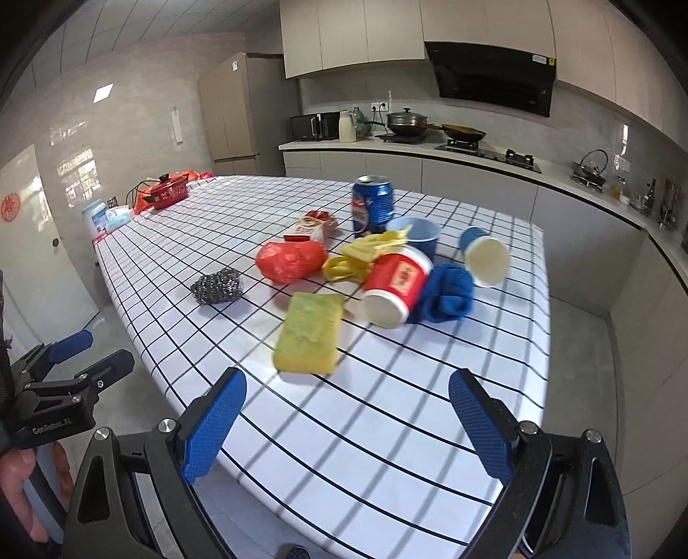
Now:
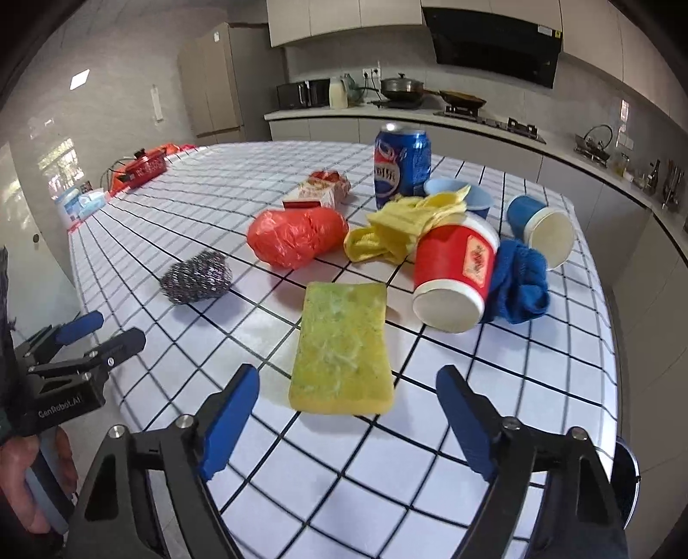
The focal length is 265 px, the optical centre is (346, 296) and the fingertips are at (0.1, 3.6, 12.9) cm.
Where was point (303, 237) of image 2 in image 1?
[293, 262]
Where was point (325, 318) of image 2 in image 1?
[300, 313]
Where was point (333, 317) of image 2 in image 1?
[305, 312]
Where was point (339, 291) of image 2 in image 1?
[312, 297]
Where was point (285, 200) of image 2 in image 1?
[285, 234]
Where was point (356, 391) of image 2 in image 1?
[312, 355]
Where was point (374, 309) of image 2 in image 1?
[333, 309]
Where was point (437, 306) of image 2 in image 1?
[373, 308]
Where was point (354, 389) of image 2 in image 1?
[310, 354]
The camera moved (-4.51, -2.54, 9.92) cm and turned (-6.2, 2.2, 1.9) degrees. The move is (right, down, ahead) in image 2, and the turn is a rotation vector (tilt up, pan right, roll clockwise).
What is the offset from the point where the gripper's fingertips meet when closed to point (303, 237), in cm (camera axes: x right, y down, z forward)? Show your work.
Same point in image 1: (293, 262)
Lens distortion: small
Without the rotation = (293, 262) rotated by (6.2, -2.2, -1.9) degrees = (280, 234)
Parallax in x = 280 - 303 = -23 px
Pixels from centre = 280 - 346 = -66 px
Depth = (focal length * move right - pixels from centre * move ahead) / parallax = (265 * (-4.51) - (-66) * 9.92) / (-23) = (-1195.15 - (-654.72)) / (-23) = -540.43 / (-23) = 23.5 cm
Right of the camera: about -3.9 cm
Down from the camera: about -5.5 cm
Offset = (right, down, depth) - fingertips = (-3.9, -5.5, 23.5) - (0.1, 3.6, 12.9) = (-4.0, -9.1, 10.6) cm
Between the fingers? no
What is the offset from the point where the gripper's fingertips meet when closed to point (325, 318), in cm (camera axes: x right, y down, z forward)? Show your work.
Same point in image 1: (300, 313)
Lens distortion: small
Without the rotation = (300, 313) rotated by (6.2, -2.2, -1.9) degrees = (290, 286)
Parallax in x = 290 - 325 = -35 px
Pixels from centre = 290 - 346 = -56 px
Depth = (focal length * move right - pixels from centre * move ahead) / parallax = (265 * (-4.51) - (-56) * 9.92) / (-35) = (-1195.15 - (-555.52)) / (-35) = -639.63 / (-35) = 18.3 cm
Right of the camera = (x - centre x) * depth / focal length = (325 - 346) * 18.3 / 265 = -1.5 cm
Down from the camera = (y - centre y) * depth / focal length = (318 - 296) * 18.3 / 265 = 1.5 cm
Offset = (right, down, depth) - fingertips = (-1.5, 1.5, 18.3) - (0.1, 3.6, 12.9) = (-1.6, -2.1, 5.4) cm
Between the fingers? no
